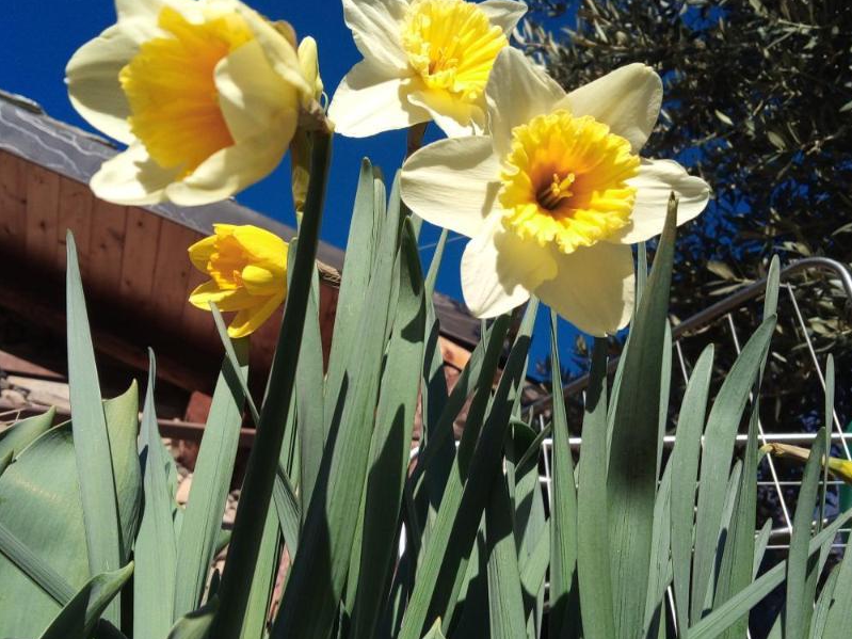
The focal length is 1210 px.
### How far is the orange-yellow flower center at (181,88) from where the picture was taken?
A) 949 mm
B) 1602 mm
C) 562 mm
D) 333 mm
D)

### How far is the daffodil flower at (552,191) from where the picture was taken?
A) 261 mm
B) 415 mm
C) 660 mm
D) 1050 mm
B)

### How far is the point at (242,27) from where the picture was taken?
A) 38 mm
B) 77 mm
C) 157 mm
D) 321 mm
D)

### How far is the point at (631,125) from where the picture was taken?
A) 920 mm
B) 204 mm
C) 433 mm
C)

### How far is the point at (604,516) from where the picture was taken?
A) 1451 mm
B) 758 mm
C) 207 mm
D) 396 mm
D)

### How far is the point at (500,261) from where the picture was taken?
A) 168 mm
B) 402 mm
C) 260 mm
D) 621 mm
B)

